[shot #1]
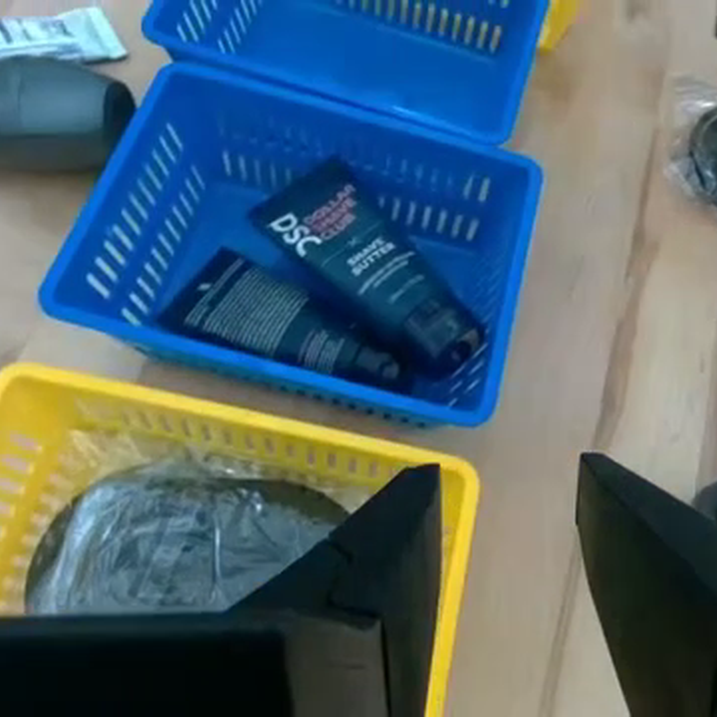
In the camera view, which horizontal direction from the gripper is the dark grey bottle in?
left
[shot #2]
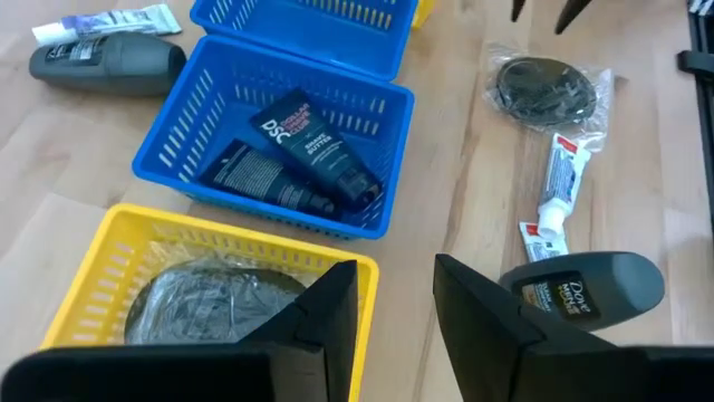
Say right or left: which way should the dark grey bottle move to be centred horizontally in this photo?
right
